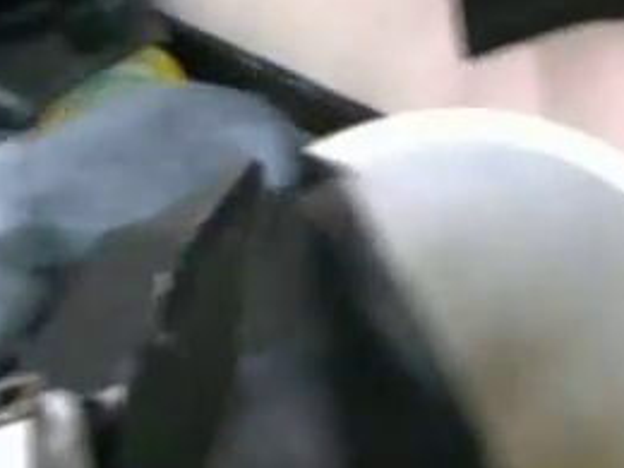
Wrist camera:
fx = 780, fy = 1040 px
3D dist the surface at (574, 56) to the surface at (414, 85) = 15.5 centimeters
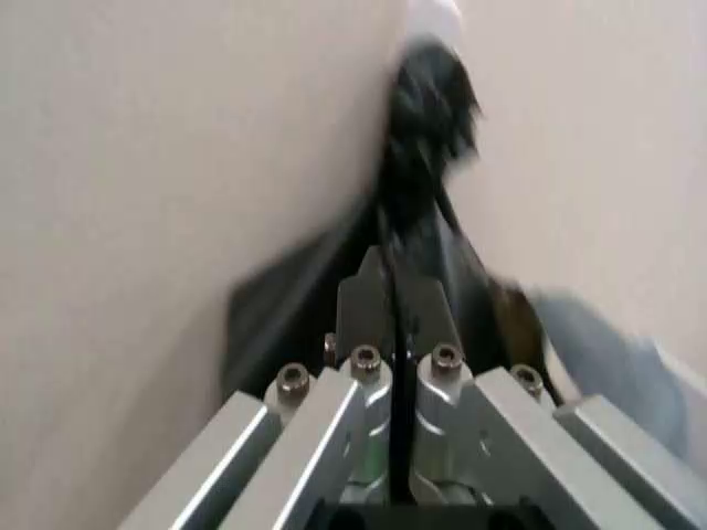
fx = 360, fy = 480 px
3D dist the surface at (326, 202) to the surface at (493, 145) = 16.5 centimeters
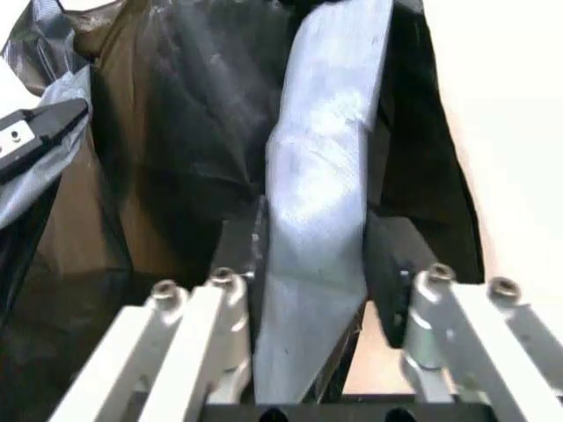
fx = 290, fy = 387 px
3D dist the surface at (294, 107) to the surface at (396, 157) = 11.9 centimeters
